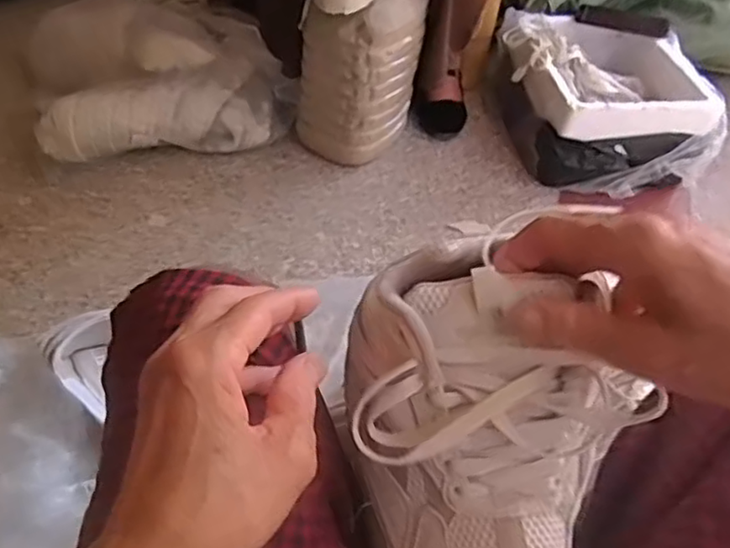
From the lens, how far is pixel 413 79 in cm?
120.2

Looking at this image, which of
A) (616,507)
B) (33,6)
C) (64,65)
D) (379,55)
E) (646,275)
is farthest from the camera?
(33,6)

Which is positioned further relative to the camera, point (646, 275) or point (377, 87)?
point (377, 87)

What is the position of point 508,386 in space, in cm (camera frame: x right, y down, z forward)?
(6.4, 5.2, 31.4)

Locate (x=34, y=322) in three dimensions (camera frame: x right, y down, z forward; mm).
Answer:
(-493, 73, 896)

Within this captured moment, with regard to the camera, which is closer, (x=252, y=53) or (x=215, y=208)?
(x=215, y=208)

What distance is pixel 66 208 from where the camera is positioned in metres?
1.066

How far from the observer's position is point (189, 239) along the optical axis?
1042 mm

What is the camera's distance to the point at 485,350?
0.319 metres

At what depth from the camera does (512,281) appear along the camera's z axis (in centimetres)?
32.6

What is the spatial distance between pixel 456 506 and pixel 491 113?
1.131 m

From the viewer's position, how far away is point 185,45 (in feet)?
3.809

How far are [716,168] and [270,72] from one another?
2.750ft

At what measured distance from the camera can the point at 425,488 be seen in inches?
13.35

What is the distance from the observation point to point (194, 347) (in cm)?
24.2

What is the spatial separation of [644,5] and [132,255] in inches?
43.97

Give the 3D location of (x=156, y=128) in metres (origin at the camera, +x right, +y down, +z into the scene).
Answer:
(-0.376, -0.264, 1.115)

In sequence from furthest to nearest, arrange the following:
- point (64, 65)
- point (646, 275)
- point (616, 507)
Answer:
1. point (64, 65)
2. point (616, 507)
3. point (646, 275)

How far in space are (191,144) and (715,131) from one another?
2.897ft

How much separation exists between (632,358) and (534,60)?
1.027 metres

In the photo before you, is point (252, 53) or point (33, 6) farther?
point (33, 6)

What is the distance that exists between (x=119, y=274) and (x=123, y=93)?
341 mm

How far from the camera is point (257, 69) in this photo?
4.069 feet
